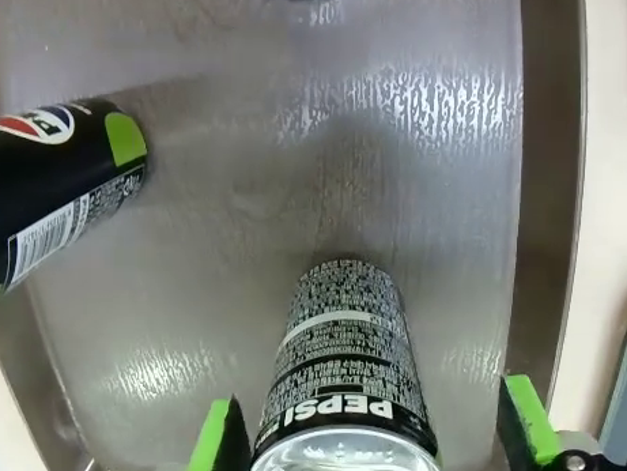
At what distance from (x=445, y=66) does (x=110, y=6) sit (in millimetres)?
146

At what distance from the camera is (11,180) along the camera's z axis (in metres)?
0.115

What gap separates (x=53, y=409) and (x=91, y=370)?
0.043m

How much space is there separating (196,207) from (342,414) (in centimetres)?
13.1

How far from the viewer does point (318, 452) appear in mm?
110

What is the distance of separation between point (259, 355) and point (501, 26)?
189 mm

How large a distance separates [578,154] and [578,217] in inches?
1.03

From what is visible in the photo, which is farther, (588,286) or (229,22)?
(588,286)

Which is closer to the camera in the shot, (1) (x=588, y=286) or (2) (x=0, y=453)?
(1) (x=588, y=286)

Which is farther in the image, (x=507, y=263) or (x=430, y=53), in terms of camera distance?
(x=507, y=263)

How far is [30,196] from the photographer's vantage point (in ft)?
0.396

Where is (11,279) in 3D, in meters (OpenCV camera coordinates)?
(-0.082, 0.011, 0.116)

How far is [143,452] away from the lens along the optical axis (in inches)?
10.70

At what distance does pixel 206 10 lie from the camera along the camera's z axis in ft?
0.614

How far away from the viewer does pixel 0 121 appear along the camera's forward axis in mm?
127

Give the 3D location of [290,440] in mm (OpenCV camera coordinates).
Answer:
(-6, 48, 110)

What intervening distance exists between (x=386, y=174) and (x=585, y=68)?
0.308 ft

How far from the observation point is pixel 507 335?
22.8cm

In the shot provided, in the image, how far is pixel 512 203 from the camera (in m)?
0.207

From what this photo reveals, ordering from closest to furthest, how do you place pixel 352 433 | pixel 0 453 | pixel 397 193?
pixel 352 433, pixel 397 193, pixel 0 453

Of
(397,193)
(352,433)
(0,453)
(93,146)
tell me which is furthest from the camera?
(0,453)

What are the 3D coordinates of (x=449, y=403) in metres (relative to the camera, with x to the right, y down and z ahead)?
(0.072, 0.088, 0.243)

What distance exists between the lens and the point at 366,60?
191 millimetres
